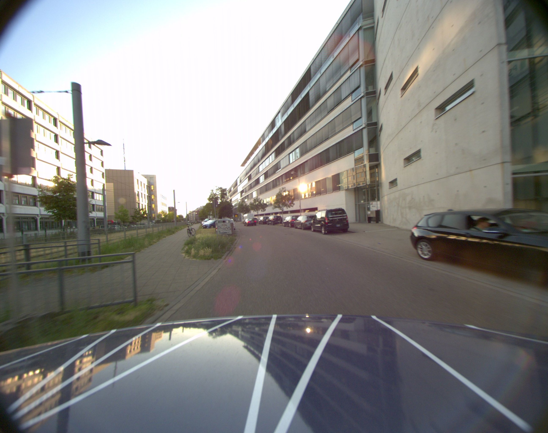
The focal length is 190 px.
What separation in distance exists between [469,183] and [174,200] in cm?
3273

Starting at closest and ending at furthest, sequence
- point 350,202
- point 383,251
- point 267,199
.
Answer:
point 383,251
point 350,202
point 267,199

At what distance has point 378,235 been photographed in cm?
1152

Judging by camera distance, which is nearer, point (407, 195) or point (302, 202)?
point (407, 195)

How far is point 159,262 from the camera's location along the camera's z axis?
25.7ft

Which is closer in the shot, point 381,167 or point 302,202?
point 381,167

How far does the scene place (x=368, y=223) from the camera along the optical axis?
20938 mm

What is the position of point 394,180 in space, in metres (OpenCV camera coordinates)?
(9.02, -2.87, 14.50)

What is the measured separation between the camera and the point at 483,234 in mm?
4534

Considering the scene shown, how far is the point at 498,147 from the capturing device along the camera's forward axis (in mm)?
6565

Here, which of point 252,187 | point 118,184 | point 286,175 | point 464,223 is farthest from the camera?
point 118,184

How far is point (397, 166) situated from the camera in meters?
13.8

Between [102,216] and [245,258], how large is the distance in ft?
206

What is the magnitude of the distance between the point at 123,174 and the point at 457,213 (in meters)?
89.4

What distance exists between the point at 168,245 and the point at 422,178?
15679 millimetres

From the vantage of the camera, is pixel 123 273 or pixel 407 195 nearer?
pixel 123 273

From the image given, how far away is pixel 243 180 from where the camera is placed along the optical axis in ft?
254

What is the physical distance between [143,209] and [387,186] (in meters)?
77.7

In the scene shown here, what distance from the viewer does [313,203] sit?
97.4ft

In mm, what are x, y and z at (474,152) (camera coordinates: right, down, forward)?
(7697, -2539, 7440)

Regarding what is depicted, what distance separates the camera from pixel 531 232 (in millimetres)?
4174

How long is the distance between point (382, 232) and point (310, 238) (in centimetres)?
493

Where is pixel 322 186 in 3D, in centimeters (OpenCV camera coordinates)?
(664, -454, 2695)
